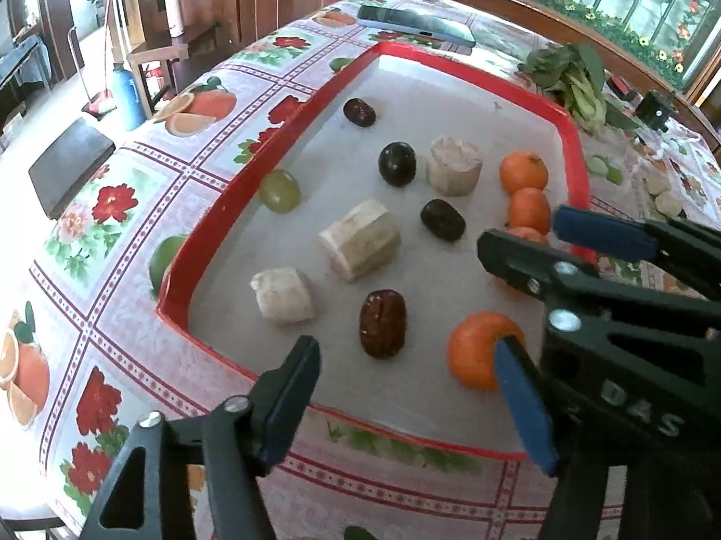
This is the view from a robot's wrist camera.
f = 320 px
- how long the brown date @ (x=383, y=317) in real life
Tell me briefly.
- Lengthwise, the brown date @ (x=383, y=317) comes in at around 3.1cm.
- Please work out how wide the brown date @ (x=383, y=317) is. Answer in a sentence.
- The real-world width of the brown date @ (x=383, y=317) is close to 2.1cm.
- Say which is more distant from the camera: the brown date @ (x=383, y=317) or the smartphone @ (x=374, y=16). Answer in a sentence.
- Of the brown date @ (x=383, y=317) and the smartphone @ (x=374, y=16), the more remote from the camera is the smartphone.
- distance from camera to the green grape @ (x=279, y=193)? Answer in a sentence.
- The camera sees the green grape @ (x=279, y=193) at a depth of 16.3cm.
